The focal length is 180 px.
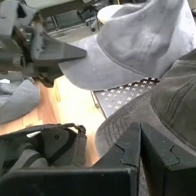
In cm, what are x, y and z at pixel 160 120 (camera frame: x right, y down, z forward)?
(5.9, 2.1, 16.0)

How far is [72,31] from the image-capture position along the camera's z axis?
330.9 centimetres

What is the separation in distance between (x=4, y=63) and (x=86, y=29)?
3.231 meters

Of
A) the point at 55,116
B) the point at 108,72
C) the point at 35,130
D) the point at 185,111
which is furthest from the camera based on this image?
the point at 55,116

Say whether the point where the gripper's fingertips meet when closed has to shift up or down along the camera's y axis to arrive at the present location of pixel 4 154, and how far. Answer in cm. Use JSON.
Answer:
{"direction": "down", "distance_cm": 9.6}

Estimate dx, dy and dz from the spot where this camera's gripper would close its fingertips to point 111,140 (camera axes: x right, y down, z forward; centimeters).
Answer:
(-1.3, 2.2, 6.4)

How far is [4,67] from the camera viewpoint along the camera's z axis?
29.0 cm

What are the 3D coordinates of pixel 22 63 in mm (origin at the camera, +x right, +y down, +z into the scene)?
(-111, -51, 284)

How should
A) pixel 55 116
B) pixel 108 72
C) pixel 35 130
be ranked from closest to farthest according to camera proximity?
pixel 108 72 < pixel 35 130 < pixel 55 116

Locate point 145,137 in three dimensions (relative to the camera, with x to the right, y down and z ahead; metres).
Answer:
(0.022, 0.019, 0.081)

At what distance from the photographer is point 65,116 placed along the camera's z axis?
1.561ft

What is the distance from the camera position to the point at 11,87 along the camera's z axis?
59.3cm

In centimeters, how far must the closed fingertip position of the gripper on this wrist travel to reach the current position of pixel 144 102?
9.0

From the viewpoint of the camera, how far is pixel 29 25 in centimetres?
25.4

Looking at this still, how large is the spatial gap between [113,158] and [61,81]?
0.565 m

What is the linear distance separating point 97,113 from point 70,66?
19.2 centimetres

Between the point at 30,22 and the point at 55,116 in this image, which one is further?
the point at 55,116

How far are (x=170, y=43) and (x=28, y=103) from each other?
40.9 centimetres

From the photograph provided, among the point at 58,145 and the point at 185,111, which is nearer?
the point at 185,111

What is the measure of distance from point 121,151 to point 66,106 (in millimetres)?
446

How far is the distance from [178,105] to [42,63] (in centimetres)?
20.4

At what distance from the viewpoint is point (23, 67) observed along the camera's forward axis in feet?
0.950

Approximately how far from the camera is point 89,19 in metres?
3.499

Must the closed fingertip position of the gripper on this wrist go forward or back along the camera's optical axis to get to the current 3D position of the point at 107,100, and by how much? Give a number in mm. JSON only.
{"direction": "forward", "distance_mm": 164}

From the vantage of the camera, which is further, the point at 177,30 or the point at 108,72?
the point at 108,72

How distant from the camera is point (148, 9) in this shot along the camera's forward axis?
250mm

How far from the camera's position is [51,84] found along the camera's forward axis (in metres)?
0.364
